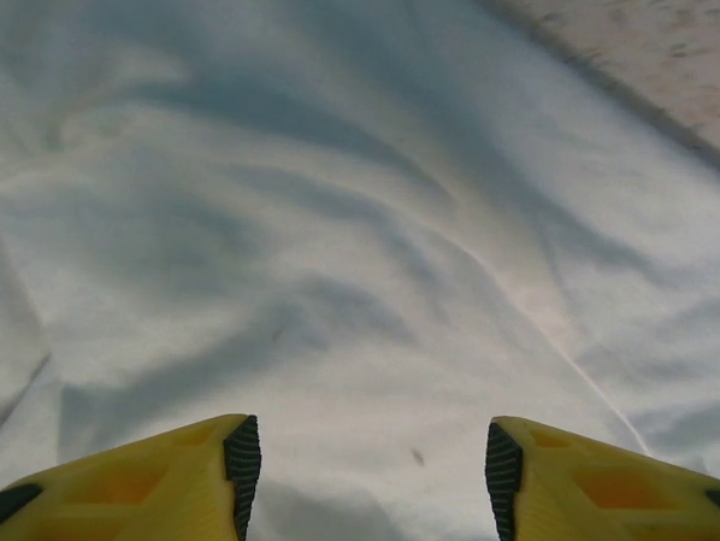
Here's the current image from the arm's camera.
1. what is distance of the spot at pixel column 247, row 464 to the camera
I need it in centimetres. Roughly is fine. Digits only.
9
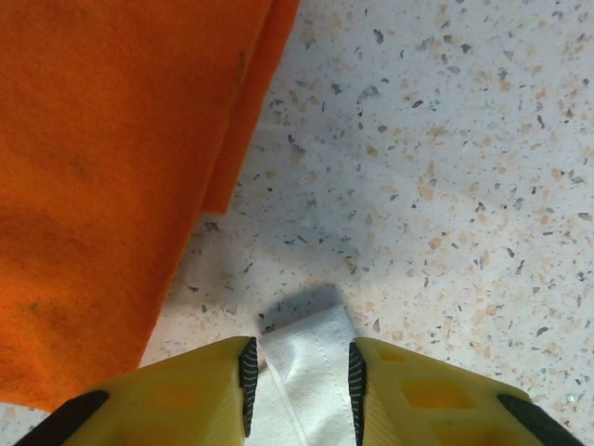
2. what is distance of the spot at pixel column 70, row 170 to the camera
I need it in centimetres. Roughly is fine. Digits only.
8
